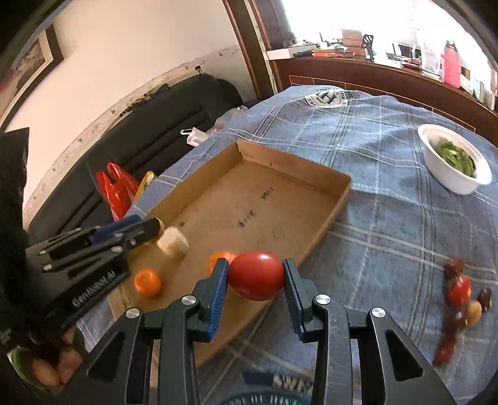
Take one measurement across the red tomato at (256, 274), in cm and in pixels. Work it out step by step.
True size ≈ 3.1 cm
Opposite edges: (256, 250), (256, 300)
Size in the image = 300 - 250 = 50 px
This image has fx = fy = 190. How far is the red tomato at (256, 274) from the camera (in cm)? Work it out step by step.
Distance from the camera = focal length · true size / size in the image = 190 · 3.1 / 50 = 11.8 cm
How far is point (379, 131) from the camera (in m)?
0.29
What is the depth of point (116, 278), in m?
0.08
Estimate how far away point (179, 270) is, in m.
0.22
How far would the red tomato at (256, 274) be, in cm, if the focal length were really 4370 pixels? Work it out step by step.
Distance from the camera = focal length · true size / size in the image = 4370 · 3.1 / 50 = 270.9 cm
